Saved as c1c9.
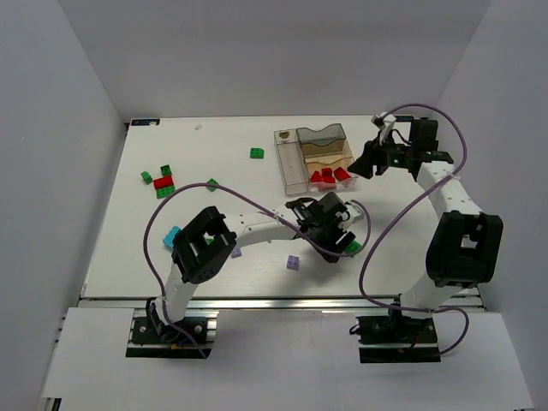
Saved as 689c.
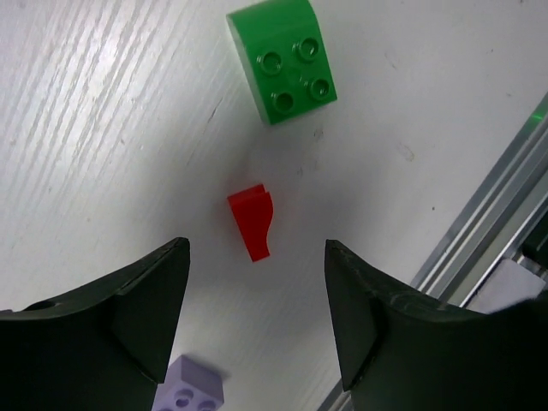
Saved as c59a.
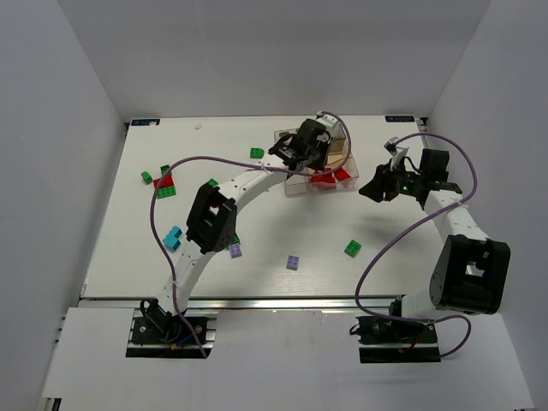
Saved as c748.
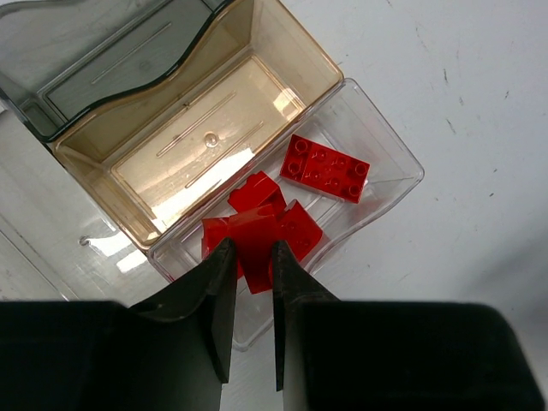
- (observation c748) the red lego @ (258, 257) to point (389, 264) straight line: 16.4cm
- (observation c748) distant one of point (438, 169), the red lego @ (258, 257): point (438, 169)
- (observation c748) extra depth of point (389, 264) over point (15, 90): 5.1cm
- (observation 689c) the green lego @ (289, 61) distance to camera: 13.5cm
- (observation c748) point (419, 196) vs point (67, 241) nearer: point (67, 241)
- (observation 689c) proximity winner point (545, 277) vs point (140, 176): point (140, 176)
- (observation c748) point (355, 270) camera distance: 26.8cm
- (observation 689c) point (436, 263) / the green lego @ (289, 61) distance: 15.7cm
